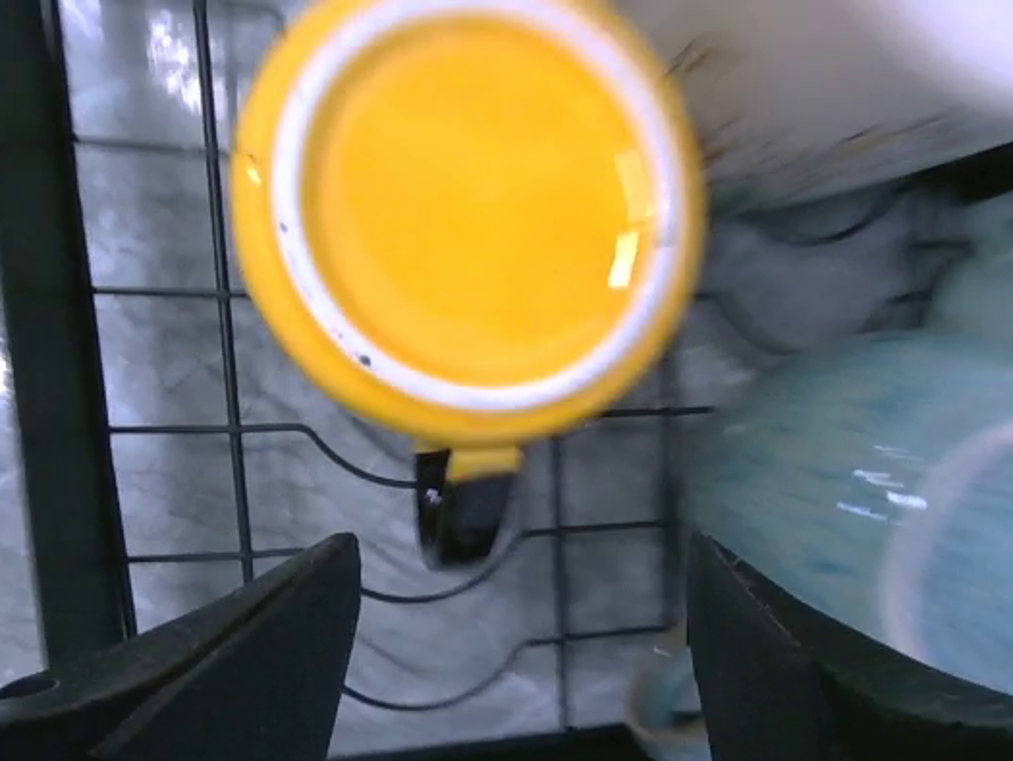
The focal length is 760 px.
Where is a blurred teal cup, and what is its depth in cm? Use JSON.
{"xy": [917, 524], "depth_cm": 15.8}
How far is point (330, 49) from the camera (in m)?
0.115
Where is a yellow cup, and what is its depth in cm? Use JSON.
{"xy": [475, 215], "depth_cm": 12.5}
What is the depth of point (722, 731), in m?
0.121
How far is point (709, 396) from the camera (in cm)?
25.1
